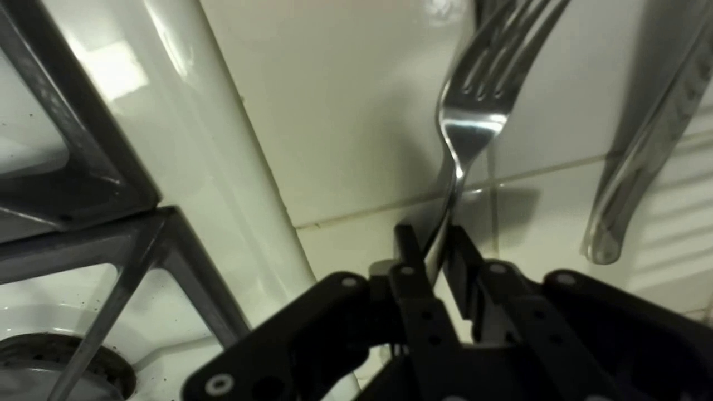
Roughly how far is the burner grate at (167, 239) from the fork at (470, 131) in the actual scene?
Around 4.9 in.

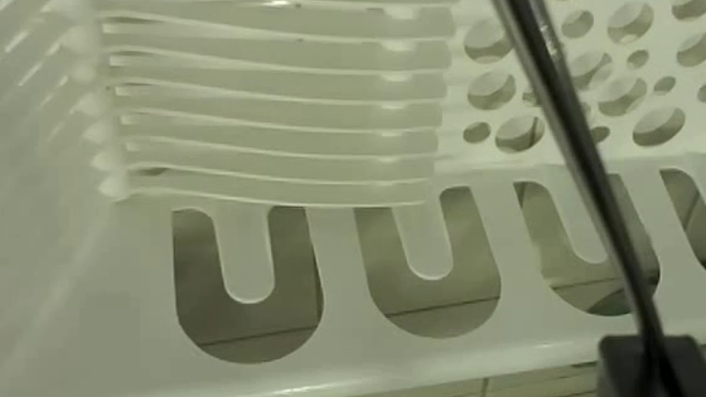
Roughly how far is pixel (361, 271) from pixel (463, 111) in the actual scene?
Around 3.4 in.

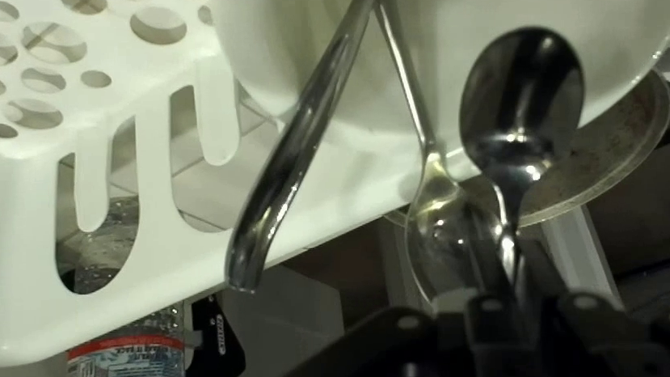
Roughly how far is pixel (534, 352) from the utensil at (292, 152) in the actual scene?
Around 3.4 in.

